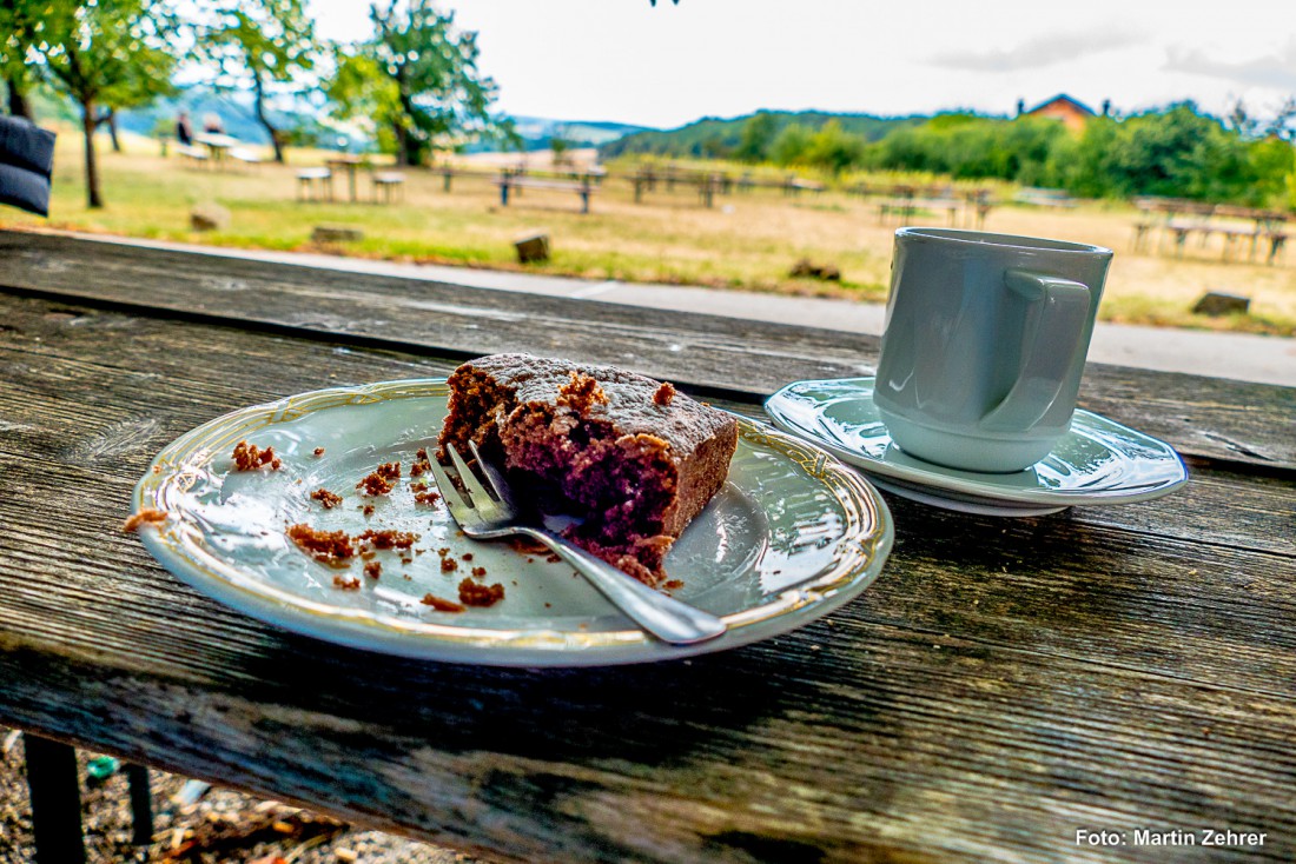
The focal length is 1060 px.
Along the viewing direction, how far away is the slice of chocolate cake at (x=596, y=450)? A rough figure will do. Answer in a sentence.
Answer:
The slice of chocolate cake at (x=596, y=450) sits 32cm from the camera.
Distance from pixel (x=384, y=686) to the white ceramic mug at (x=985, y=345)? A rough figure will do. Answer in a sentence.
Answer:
The vector from the white ceramic mug at (x=985, y=345) to pixel (x=384, y=686) has a length of 22cm.
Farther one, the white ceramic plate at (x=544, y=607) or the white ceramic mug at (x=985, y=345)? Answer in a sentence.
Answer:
Comparing the white ceramic mug at (x=985, y=345) and the white ceramic plate at (x=544, y=607), the more distant object is the white ceramic mug.
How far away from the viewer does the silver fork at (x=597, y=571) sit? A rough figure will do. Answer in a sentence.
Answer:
The range from the camera to the silver fork at (x=597, y=571) is 26cm.
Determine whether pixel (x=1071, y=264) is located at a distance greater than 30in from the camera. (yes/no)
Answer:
No
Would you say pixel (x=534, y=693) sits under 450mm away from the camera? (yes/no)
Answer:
Yes
